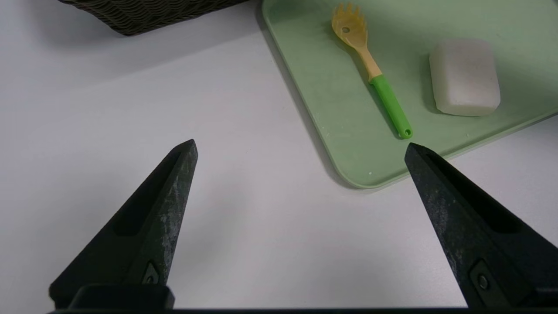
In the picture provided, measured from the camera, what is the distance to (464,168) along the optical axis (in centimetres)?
29.9

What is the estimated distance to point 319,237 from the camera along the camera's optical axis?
27.4 cm

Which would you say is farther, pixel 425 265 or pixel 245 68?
pixel 245 68

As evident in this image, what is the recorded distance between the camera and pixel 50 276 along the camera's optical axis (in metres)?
0.255

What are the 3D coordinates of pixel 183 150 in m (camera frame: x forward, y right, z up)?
(0.113, -0.038, 0.004)

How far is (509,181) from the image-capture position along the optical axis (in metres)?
0.297

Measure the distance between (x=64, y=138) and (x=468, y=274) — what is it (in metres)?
0.355

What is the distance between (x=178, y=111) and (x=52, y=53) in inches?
6.56

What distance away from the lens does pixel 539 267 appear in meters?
0.065

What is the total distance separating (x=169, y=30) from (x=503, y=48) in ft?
1.339

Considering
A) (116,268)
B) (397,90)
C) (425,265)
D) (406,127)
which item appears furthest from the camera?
(397,90)

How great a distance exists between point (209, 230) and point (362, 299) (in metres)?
0.157

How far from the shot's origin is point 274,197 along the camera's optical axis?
0.928 feet

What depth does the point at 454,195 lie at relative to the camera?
0.289ft

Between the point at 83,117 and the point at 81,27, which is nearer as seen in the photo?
the point at 83,117

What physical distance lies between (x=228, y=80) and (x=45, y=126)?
0.655 ft

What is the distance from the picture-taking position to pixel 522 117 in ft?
1.038

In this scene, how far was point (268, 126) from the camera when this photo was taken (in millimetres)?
304

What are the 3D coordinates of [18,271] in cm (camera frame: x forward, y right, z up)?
(25.5, -23.9, -10.2)

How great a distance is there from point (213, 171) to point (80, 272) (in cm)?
22.6

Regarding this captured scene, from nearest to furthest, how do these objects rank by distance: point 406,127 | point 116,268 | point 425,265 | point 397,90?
point 116,268, point 425,265, point 406,127, point 397,90

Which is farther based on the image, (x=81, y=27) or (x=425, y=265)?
(x=81, y=27)

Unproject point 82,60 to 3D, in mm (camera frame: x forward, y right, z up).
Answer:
(318, -225, 112)
